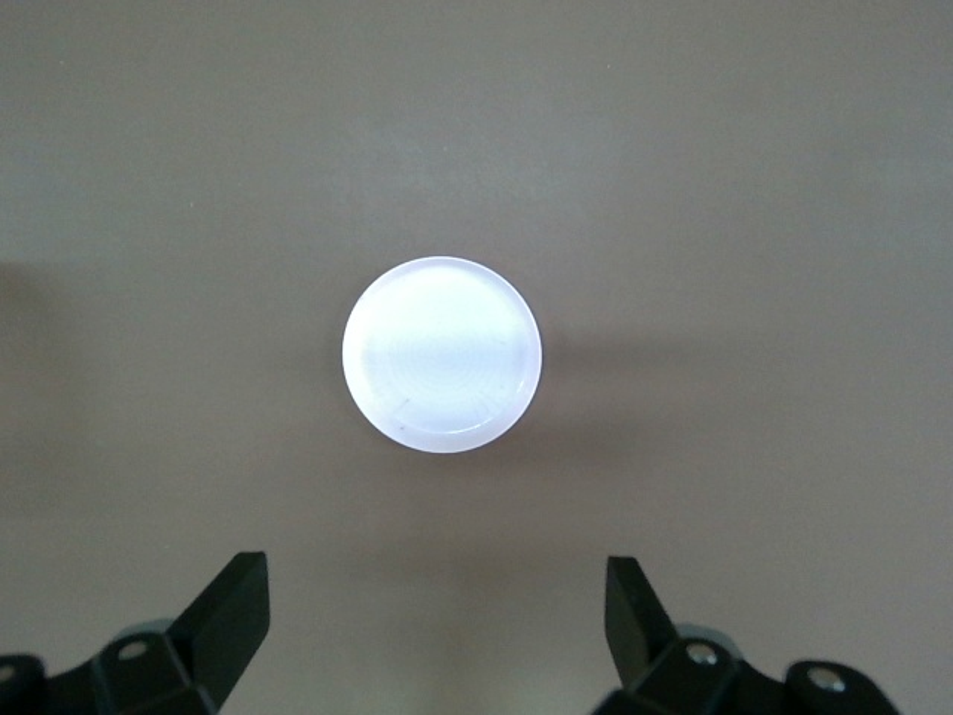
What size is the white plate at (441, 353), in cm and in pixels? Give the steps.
True size ≈ 18.5 cm
Edge pixels: (371, 284), (511, 424)
Apparent size = √((511 - 371)² + (424 - 284)²) = 198 px
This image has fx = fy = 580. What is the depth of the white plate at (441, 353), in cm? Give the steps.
Depth = focal length × true size / apparent size = 580 × 18.5 / 198 = 54.2 cm
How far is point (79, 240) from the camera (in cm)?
54.0
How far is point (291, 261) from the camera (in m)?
0.540
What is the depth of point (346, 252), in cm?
53.8
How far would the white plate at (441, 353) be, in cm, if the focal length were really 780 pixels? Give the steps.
Depth = focal length × true size / apparent size = 780 × 18.5 / 198 = 72.9 cm
